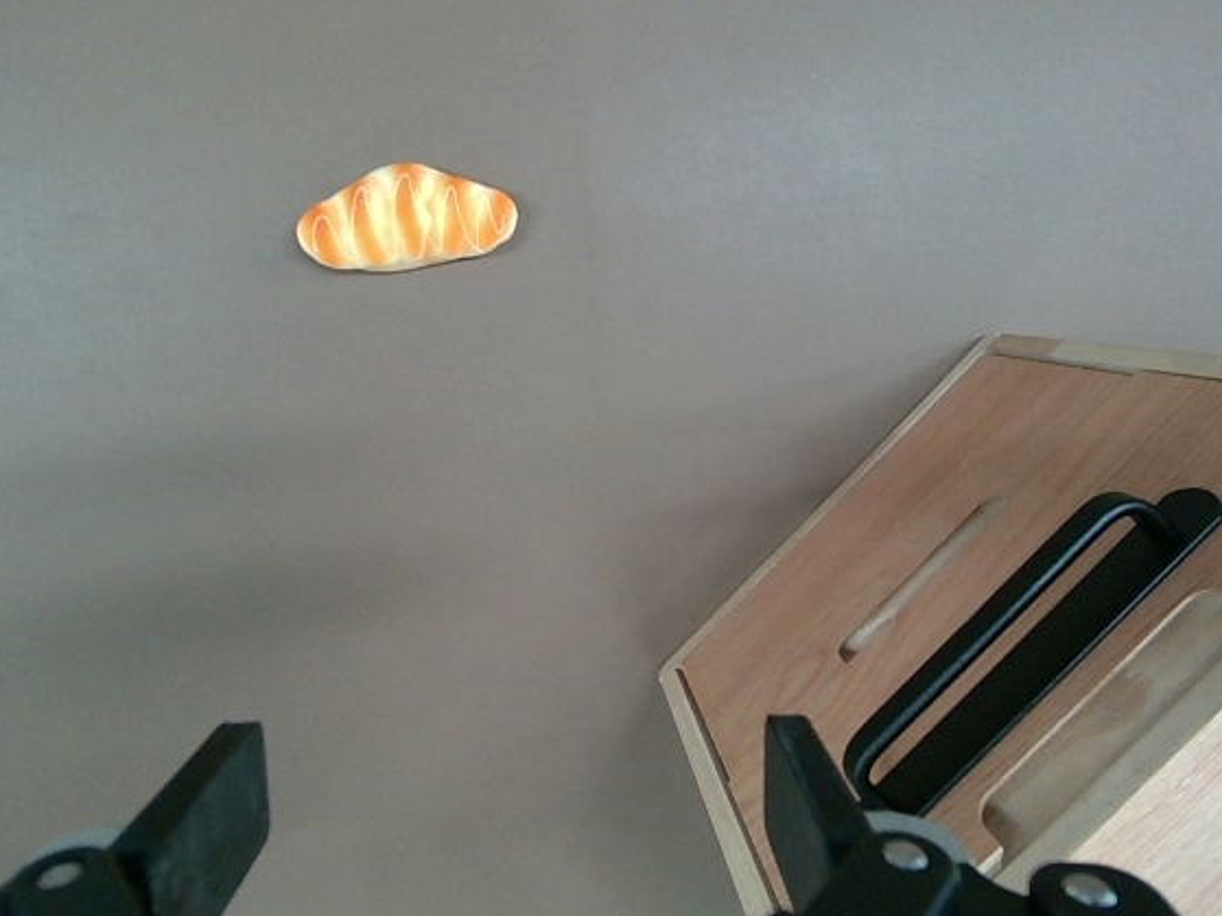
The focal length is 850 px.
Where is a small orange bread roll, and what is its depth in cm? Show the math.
Pixel: (407, 217)
Edges: (302, 217), (517, 217)
Span in the image = 517 - 302 = 215 px
Real span ≈ 13.0 cm
Depth = focal length * real span / span in the image = 850 * 13.0 / 215 = 51.4 cm
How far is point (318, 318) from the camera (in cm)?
54.8
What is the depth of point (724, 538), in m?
0.594
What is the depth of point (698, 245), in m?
0.559
